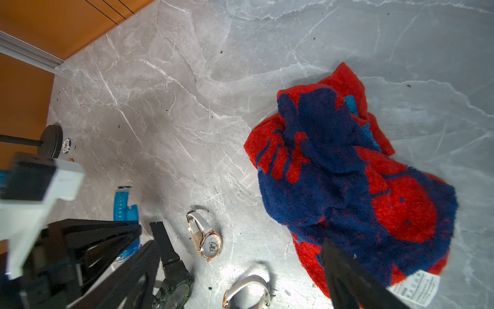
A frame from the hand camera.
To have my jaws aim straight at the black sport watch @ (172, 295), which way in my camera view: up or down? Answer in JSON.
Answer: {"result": "down"}
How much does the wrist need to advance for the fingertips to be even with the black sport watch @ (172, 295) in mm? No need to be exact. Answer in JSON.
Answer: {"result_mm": 58}
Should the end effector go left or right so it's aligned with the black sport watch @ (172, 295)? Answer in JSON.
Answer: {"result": "left"}
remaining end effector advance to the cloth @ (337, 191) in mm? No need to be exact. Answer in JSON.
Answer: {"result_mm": 66}
